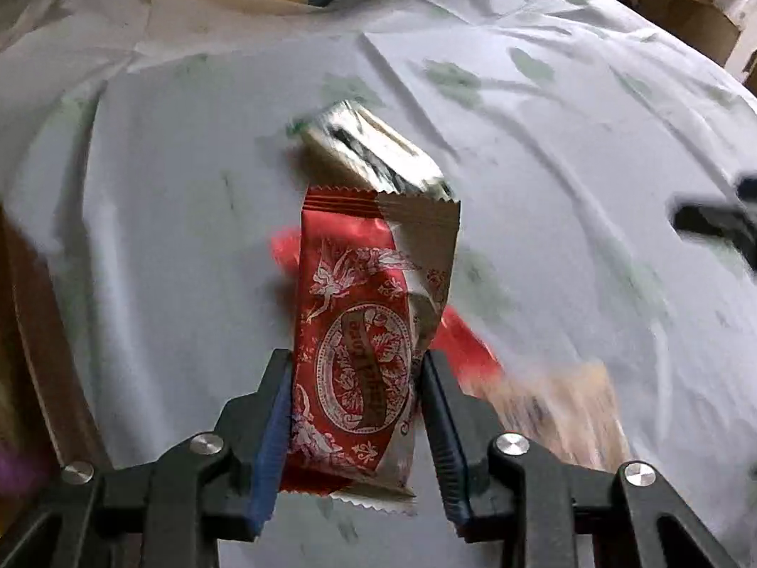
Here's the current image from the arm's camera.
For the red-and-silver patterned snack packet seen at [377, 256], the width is 3 centimeters.
